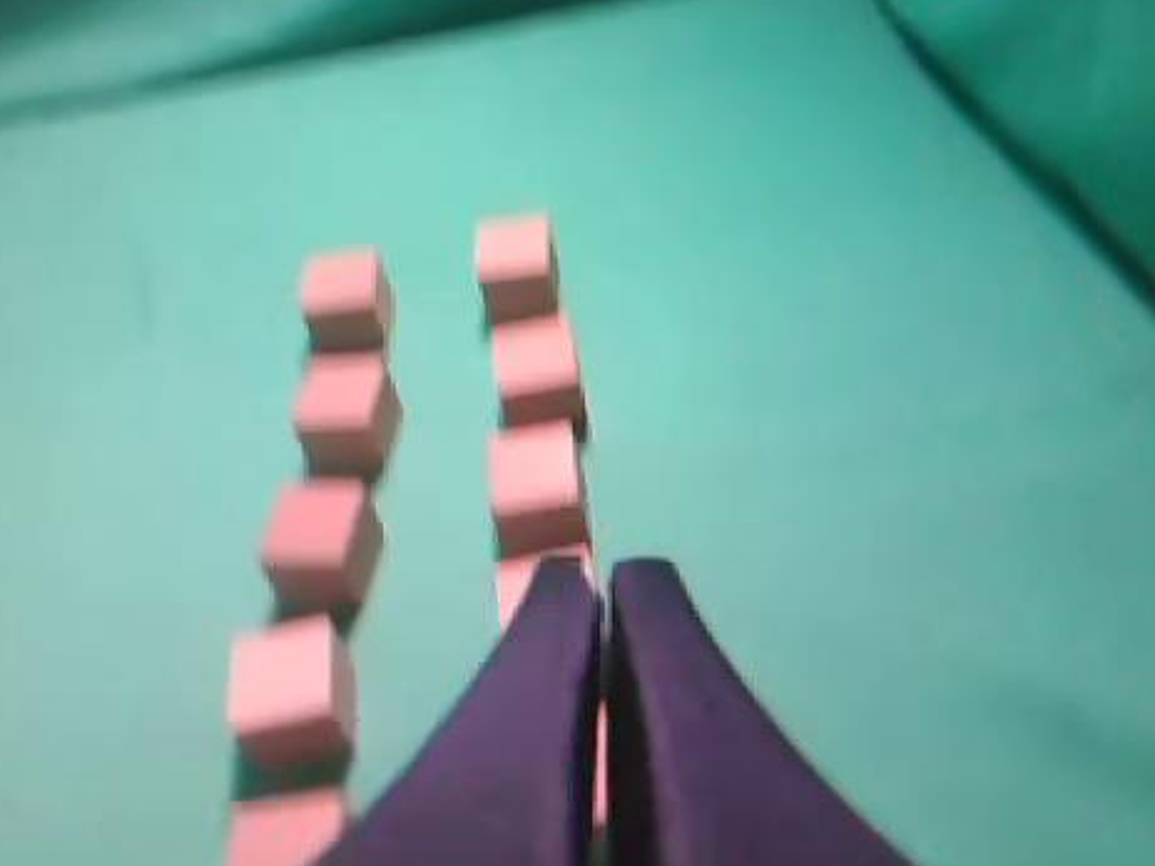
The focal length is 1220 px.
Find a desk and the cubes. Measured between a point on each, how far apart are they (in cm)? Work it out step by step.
Desk: pixel (850, 374), depth ≈ 47.0 cm
Cubes: pixel (322, 538), depth ≈ 40.4 cm
Difference in the image plane ≈ 19.4 cm
Depth difference = 47.0 − 40.4 = 6.6 cm
Straight-line distance = √(difference in the image plane² + depth difference²) = √(19.4² + 6.6²) = 20.5 cm
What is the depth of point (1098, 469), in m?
0.418
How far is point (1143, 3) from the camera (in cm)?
43.1
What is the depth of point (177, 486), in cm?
46.4
